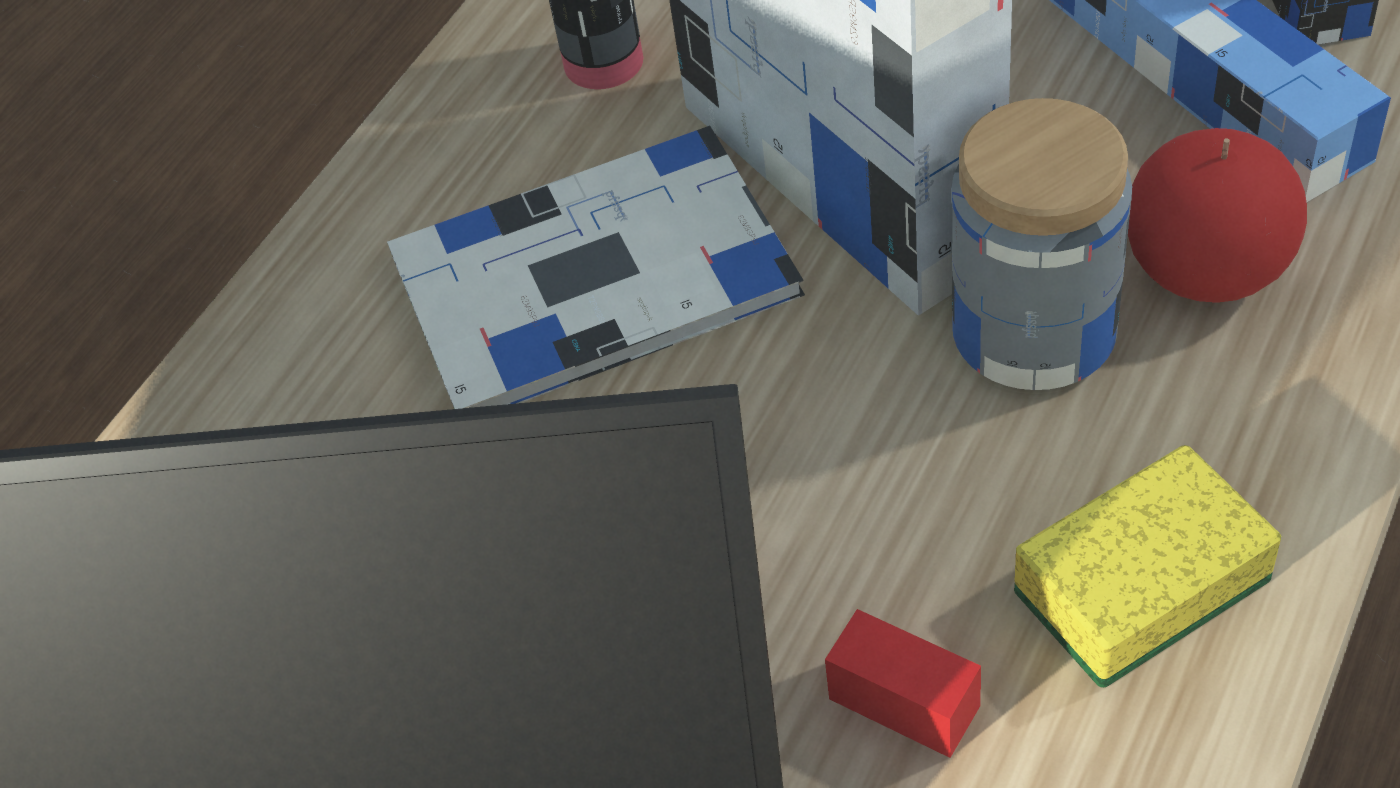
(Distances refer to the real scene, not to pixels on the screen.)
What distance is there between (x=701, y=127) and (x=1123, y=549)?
1.122 ft

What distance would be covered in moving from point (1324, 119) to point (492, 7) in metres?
0.451

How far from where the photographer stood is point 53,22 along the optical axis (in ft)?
6.965

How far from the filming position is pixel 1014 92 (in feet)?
3.103

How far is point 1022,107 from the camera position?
2.538ft

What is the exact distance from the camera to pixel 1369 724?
1.413 m

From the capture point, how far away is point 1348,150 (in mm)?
866

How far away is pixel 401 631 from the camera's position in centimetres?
62.5

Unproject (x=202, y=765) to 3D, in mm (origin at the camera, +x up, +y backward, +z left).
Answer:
(-131, -653, 175)

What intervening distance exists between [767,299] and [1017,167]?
6.30 inches

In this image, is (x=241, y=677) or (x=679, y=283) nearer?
(x=241, y=677)

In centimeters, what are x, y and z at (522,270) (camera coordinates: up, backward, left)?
(5.9, -89.1, 8.5)

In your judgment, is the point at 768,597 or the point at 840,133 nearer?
the point at 768,597

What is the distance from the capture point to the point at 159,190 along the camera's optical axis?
1.929 meters

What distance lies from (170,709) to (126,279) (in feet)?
4.242

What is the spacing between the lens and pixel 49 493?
0.603m

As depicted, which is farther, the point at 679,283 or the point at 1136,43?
the point at 1136,43
